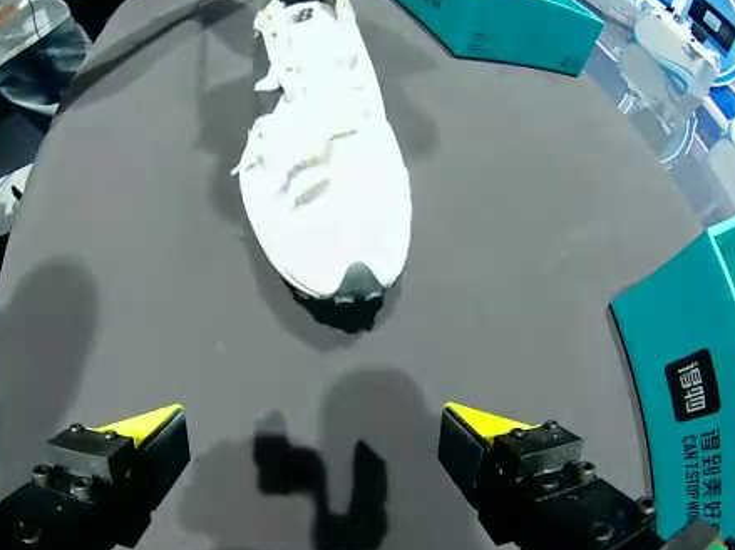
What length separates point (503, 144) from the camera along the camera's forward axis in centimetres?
37.7

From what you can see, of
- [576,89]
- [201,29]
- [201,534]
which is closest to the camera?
[201,534]

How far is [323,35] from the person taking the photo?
214 mm

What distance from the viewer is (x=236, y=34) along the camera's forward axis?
0.44 metres

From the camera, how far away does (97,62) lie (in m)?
0.40

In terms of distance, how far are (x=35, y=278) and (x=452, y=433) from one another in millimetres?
370

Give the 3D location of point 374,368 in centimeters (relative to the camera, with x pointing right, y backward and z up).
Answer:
(0.6, -24.6, -6.6)

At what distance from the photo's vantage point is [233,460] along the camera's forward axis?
202 mm

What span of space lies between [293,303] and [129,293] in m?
0.14

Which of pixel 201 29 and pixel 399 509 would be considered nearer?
pixel 399 509

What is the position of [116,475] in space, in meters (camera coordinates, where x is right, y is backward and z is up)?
(-0.052, -0.053, -0.044)

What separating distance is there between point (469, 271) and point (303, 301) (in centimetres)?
13.9

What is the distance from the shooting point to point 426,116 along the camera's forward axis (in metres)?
0.38

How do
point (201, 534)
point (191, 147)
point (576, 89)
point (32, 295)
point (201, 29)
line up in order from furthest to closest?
point (576, 89)
point (201, 29)
point (191, 147)
point (32, 295)
point (201, 534)

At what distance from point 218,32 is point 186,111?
231mm

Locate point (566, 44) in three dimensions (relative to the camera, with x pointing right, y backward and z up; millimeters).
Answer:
(371, -456, 402)

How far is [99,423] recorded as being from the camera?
0.631ft

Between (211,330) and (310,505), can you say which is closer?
(310,505)

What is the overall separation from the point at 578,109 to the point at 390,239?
0.49 m

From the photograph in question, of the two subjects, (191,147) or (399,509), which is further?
(191,147)

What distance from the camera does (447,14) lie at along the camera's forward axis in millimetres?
434

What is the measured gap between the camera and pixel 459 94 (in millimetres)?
413

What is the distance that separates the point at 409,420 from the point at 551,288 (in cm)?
17.8
